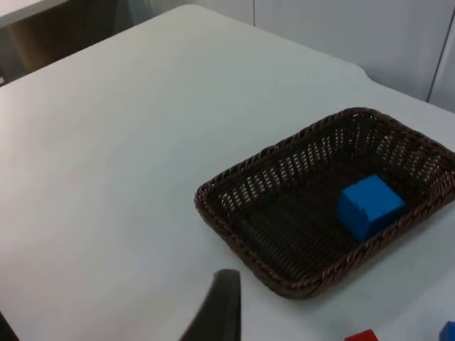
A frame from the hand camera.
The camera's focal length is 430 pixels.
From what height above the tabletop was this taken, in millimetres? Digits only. 435
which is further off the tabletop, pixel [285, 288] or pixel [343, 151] pixel [285, 288]
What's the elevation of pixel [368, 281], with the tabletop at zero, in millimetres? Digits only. 0
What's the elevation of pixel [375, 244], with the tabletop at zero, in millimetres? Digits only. 70
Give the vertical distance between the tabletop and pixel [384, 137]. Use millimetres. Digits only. 48
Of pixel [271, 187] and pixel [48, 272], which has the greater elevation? pixel [271, 187]
